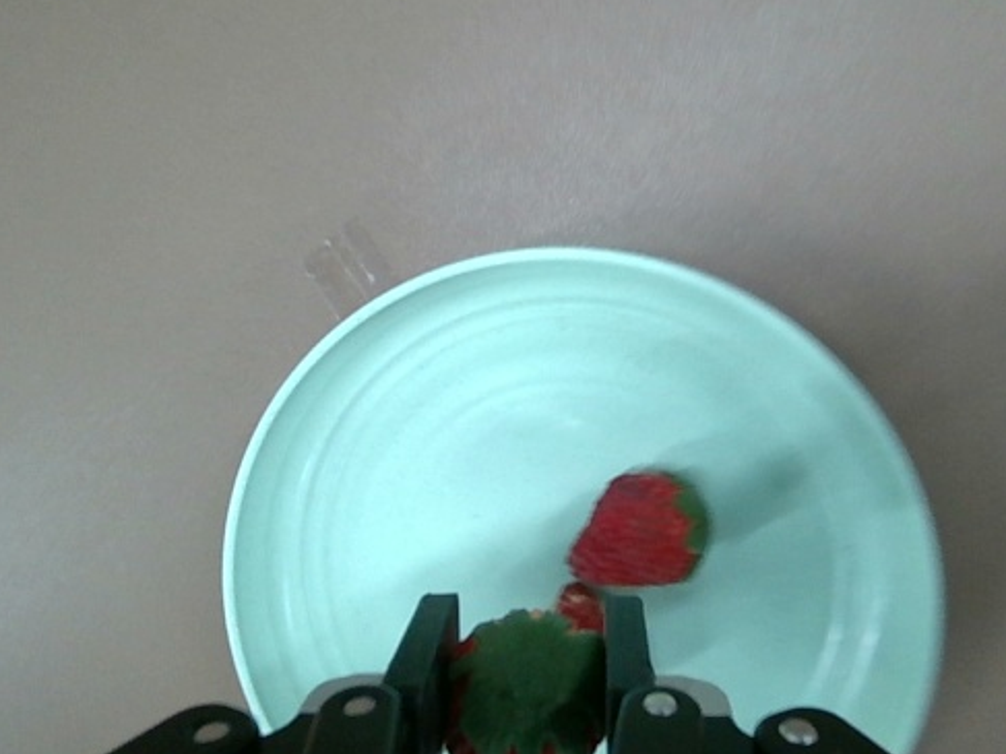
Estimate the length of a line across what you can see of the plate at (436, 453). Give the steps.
True size ≈ 18.7 cm
Edge pixels: (236, 482), (926, 509)
Apparent size = √((926 − 236)² + (509 − 482)²) = 691 px
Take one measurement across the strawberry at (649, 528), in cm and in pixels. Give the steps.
True size ≈ 3.3 cm
Edge pixels: (583, 528), (707, 528)
Apparent size = 707 − 583 = 124 px
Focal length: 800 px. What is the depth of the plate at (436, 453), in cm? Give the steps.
Distance = focal length × true size / apparent size = 800 × 18.7 / 691 = 21.6 cm
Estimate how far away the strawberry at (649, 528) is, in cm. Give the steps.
Distance = focal length × true size / apparent size = 800 × 3.3 / 124 = 21.3 cm
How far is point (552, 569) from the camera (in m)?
0.24
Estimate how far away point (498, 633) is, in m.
0.14
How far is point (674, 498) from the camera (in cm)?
21.2
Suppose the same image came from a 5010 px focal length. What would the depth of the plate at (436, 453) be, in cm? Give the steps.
Distance = focal length × true size / apparent size = 5010 × 18.7 / 691 = 135.6 cm
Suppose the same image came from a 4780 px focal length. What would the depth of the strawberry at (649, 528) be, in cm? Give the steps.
Distance = focal length × true size / apparent size = 4780 × 3.3 / 124 = 127.2 cm
